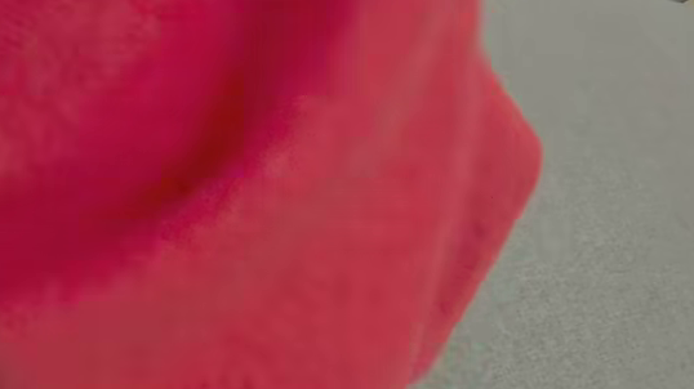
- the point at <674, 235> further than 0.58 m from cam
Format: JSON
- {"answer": false}
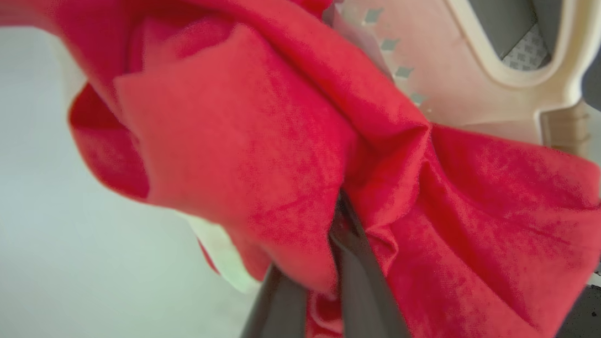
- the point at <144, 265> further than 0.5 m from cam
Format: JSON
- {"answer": false}
